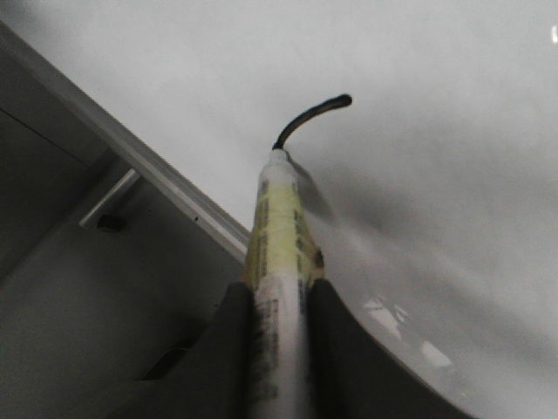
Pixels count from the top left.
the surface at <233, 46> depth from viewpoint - 7 inches
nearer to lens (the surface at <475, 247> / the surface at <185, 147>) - The surface at <475, 247>
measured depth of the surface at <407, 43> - 5 inches
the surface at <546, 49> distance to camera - 4 inches
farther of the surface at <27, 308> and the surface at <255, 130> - The surface at <27, 308>
